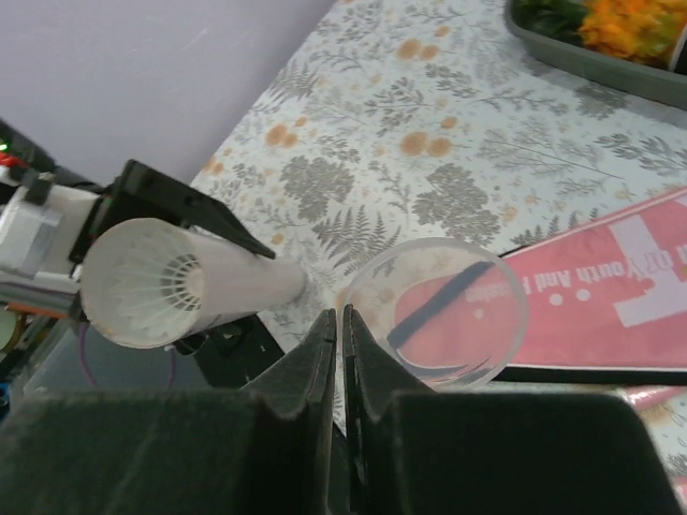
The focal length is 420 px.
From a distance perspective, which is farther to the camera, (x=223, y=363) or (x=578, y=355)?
(x=223, y=363)

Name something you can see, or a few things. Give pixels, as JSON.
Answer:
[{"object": "clear round lid", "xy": [440, 311]}]

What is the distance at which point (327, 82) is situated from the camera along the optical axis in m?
0.73

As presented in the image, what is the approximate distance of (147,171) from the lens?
285mm

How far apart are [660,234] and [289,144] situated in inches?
21.46

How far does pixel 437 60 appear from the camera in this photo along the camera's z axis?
2.037 ft

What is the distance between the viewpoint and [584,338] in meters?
0.39

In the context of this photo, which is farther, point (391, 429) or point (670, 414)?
point (670, 414)

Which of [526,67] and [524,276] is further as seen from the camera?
[526,67]

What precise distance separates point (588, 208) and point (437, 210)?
168mm

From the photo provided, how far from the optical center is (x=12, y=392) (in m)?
0.93

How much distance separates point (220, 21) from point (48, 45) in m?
0.27

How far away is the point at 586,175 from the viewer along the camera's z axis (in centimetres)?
45.5

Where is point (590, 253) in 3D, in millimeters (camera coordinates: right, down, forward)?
(245, -8, 415)

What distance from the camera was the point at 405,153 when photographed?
592mm

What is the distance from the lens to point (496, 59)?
1.863ft

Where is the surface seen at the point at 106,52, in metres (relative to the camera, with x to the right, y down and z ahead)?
(-0.377, -0.335, 0.663)

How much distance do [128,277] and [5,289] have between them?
745 millimetres
